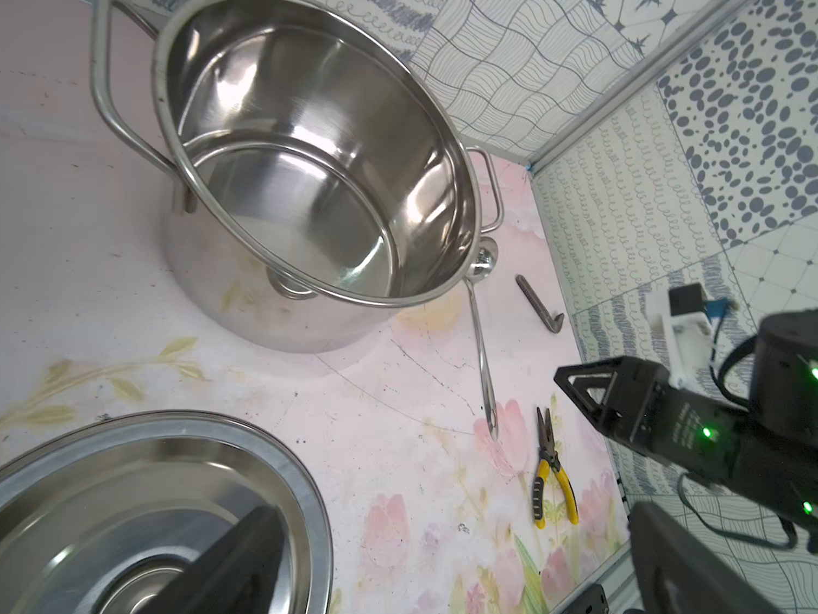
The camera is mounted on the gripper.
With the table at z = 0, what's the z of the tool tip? I'd estimate 30.7 cm.
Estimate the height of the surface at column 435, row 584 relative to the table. It's 0.0 cm up.
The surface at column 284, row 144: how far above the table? It's 1.9 cm up.
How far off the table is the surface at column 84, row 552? It's 1.6 cm up.
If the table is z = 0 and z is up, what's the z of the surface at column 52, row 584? It's 1.7 cm up.
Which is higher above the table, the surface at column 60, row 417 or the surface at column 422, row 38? The surface at column 422, row 38 is higher.
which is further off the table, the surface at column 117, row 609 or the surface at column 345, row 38 The surface at column 345, row 38 is higher.
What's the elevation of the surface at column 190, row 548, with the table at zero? Its height is 1.5 cm.
